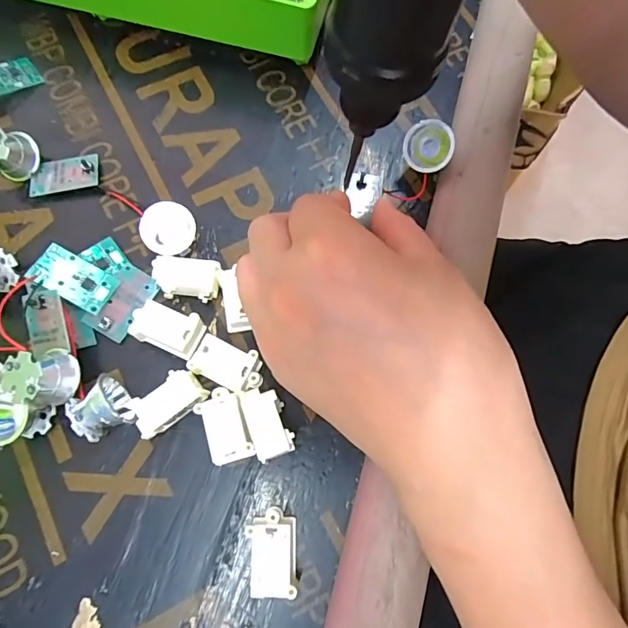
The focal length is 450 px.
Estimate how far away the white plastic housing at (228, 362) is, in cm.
18.8
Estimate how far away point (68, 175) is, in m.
0.212
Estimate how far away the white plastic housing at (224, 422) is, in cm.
18.1
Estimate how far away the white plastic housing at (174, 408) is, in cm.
18.2
